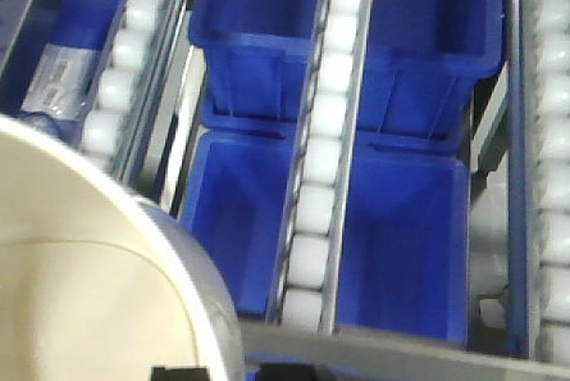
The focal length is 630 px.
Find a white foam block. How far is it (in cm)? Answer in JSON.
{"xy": [302, 304], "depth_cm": 37.9}
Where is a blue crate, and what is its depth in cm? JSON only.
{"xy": [436, 33], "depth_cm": 87.4}
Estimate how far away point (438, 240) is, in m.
0.818
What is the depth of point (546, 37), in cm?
45.4
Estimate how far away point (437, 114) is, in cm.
78.3
